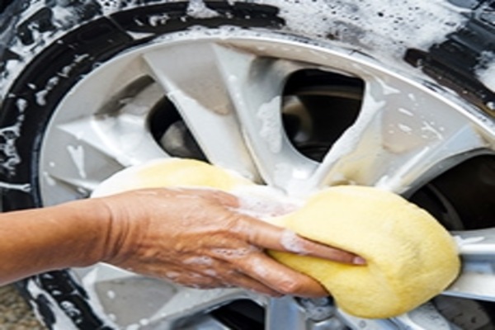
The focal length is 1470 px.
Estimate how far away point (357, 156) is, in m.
1.03
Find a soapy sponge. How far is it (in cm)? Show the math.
Location: (341, 225)
Opposite edges: (128, 168), (454, 277)
Size in pixels = sqrt((454 - 128)^2 + (277 - 168)^2) = 344 px
Real size: about 23.0 cm
Distance from the camera = focal length * real size / size in pixels = 1470 * 23.0 / 344 = 98.3 cm
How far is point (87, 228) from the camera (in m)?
1.00
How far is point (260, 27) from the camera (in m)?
1.01
